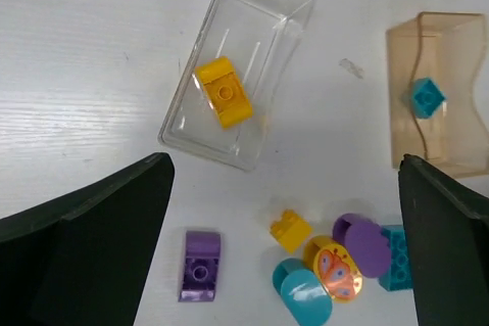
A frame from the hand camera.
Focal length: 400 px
If this photo were flipped upside down, would the small yellow brick near <291, 230> appear above the teal cube near <426, 96>?
1: yes 2: no
-> 1
To crop away whatever lies beyond the small yellow brick near <291, 230>, on the side opposite the teal brick near <395, 243>, which edge of the image would you trim, right or left?
1: left 2: right
-> 1
